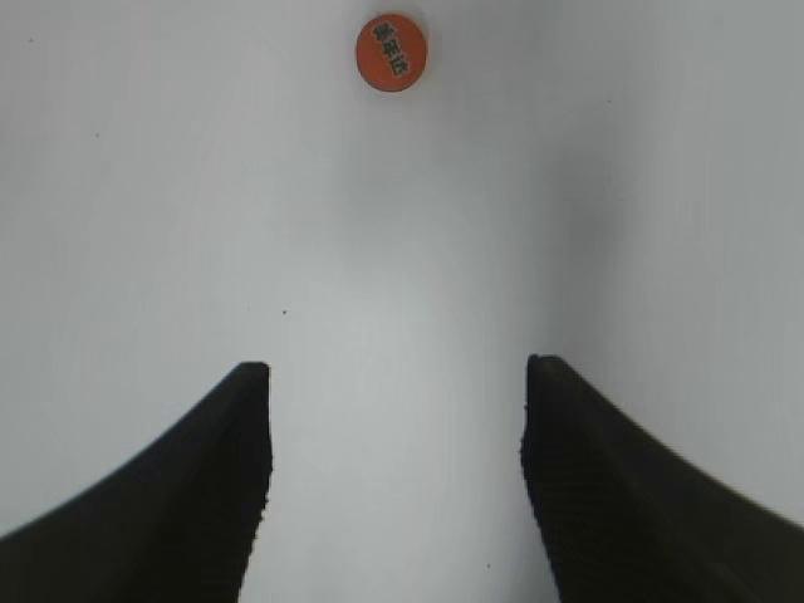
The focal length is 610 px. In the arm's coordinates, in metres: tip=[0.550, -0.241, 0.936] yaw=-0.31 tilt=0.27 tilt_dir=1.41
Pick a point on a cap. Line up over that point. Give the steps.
Cap: at (391, 53)
Spot straight below the gripper: (406, 279)
Error right in the picture ~ -0.006 m
Error up in the picture ~ 0.093 m
Picture right, in the arm's axes = (cos(yaw), sin(yaw)) = (cos(-0.31), sin(-0.31)) = (0.952, -0.305)
Picture up, in the arm's axes = (-sin(yaw), cos(yaw)) = (0.305, 0.952)
Move = error right * picture right + error up * picture up = -0.006 * (0.952, -0.305) + 0.093 * (0.305, 0.952) = (0.023, 0.090) m
Goal = tip + move = (0.550, -0.241) + (0.023, 0.090) = (0.573, -0.151) m
Length of the move = sqrt(0.023**2 + 0.090**2) = 0.093 m
Already lined up (within 0.02 m)? 0.093 >= 0.02, so no
